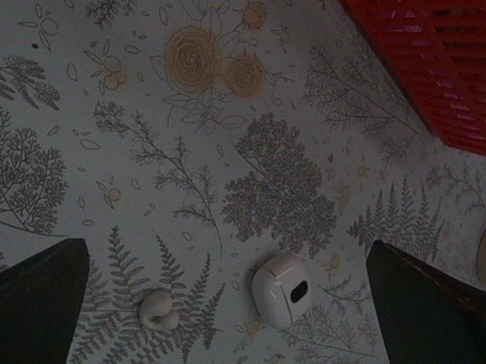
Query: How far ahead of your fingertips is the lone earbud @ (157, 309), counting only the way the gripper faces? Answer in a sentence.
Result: The forward distance from the fingertips along the gripper's axis to the lone earbud @ (157, 309) is 5.5 centimetres.
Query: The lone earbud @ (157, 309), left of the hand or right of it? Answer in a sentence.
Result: Measured against the claw, the lone earbud @ (157, 309) lies left.
